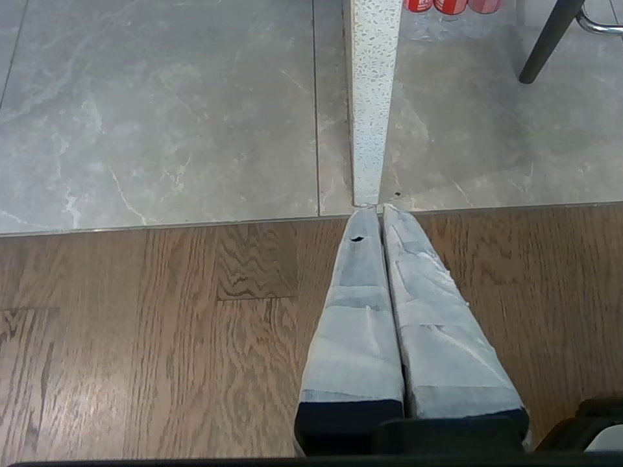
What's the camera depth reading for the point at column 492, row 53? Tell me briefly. It's roughly 81 cm from the lens.
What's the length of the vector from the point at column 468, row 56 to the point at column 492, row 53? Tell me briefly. About 5 cm.
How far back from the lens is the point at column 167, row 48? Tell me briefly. Roughly 87 cm from the viewpoint.
